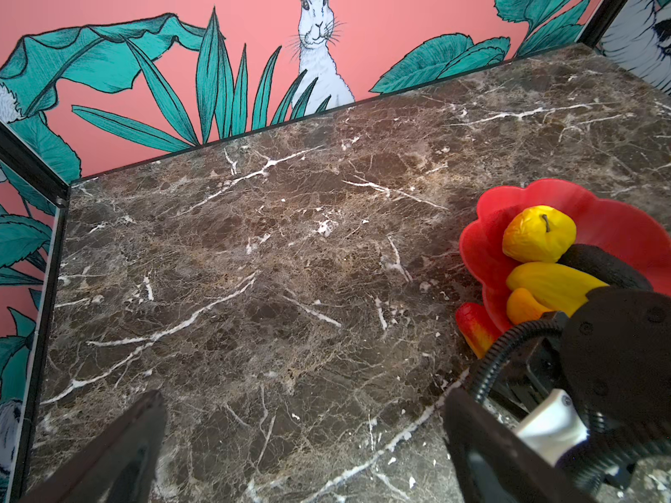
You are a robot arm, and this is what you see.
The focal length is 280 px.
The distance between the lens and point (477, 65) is 65.2 centimetres.
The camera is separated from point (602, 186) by 48.5 centimetres.
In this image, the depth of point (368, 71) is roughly 56.3 centimetres.
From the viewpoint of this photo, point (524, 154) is 52.0 centimetres away.
